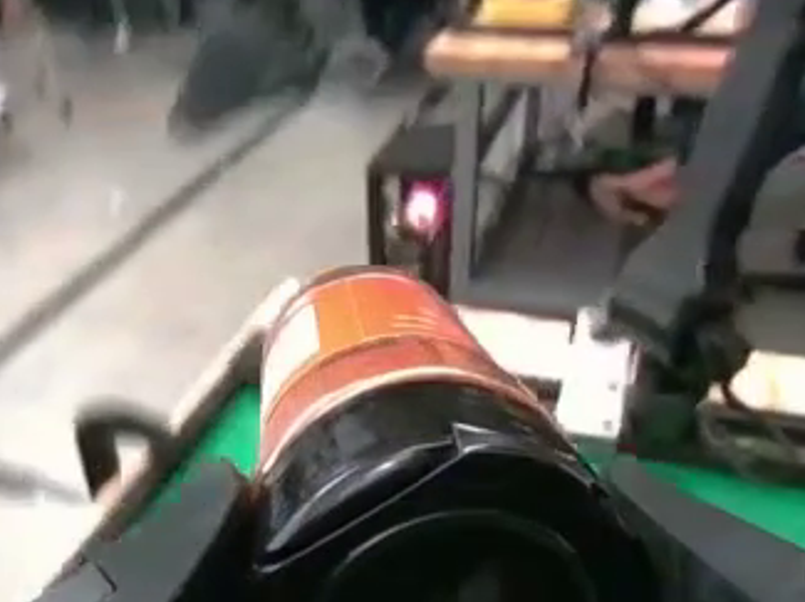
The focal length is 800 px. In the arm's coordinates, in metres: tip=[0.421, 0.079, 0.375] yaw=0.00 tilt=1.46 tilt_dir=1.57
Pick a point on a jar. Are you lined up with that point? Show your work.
Jar: pixel (404, 489)
Where the gripper would land, going straight down: (420, 502)
Offset right in the image: about -0.003 m
Offset up in the image: about -0.023 m
Image right, in the arm's axes = (cos(yaw), sin(yaw)) = (cos(0.00), sin(0.00)) = (1.000, 0.000)
Image up, in the arm's axes = (-sin(yaw), cos(yaw)) = (0.000, 1.000)
Move = offset right * image right + offset up * image up = -0.003 * (1.000, 0.000) + (-0.023) * (0.000, 1.000) = (-0.003, -0.023) m
Goal = tip + move = (0.421, 0.079) + (-0.003, -0.023) = (0.418, 0.056) m
Distance to move = sqrt((-0.003)^2 + (-0.023)^2) = 0.023 m
Lined up (within 0.02 m)? 0.023 >= 0.02, so no
